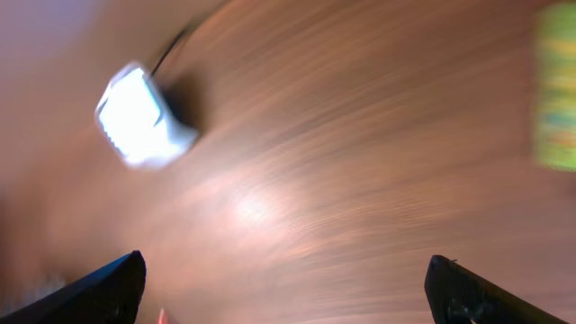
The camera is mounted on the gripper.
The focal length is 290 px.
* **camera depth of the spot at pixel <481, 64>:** 29.9cm
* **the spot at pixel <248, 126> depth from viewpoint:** 42.5cm
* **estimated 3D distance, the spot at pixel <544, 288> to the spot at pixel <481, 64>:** 22.8cm
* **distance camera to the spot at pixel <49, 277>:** 67.4cm
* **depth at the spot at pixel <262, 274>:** 41.9cm
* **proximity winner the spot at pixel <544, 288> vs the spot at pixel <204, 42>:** the spot at pixel <544, 288>
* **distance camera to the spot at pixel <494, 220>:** 29.5cm
